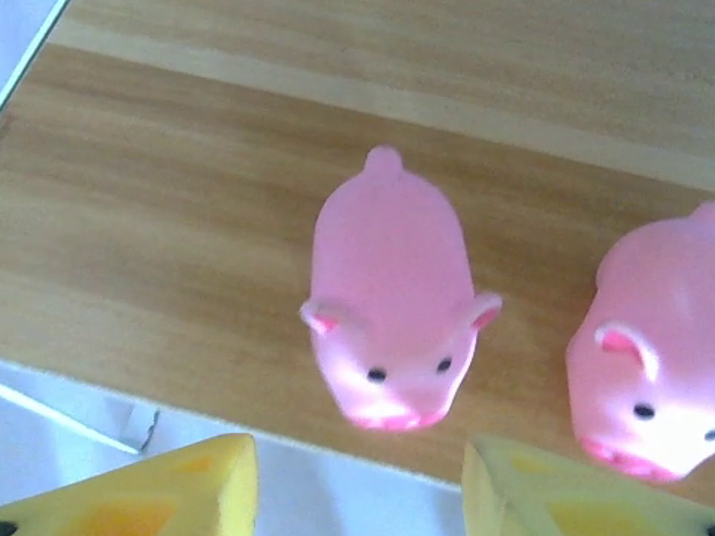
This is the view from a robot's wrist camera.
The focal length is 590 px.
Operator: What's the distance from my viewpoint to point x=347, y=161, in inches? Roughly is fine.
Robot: Approx. 5 in
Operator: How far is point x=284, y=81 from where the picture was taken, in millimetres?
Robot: Approx. 145 mm
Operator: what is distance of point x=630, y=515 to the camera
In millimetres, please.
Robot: Approx. 70 mm
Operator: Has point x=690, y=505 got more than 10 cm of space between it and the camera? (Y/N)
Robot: N
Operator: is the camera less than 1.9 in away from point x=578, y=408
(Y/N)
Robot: N
